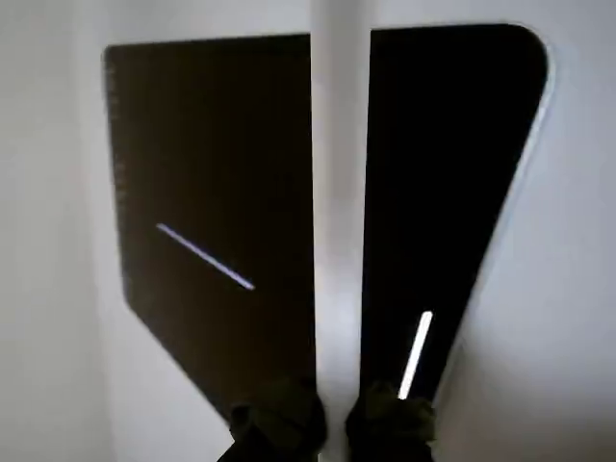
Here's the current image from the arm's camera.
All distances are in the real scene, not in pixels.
distance from the spot at x=492, y=444 to the spot at x=408, y=379? approx. 25mm
Measure how much further back the spot at x=227, y=330 is relative to the spot at x=571, y=302. approx. 111mm
Not the pixel distance, the real one: how far is the spot at x=571, y=302 from the spot at x=227, y=330? approx. 147mm
If you measured from the camera, how much farther would the spot at x=183, y=166 be than the spot at x=408, y=379? approx. 80mm
If I'm looking through this camera, how far away is the spot at x=503, y=403? approx. 86mm
Estimate the distance from the camera to the spot at x=492, y=444. approx. 90mm
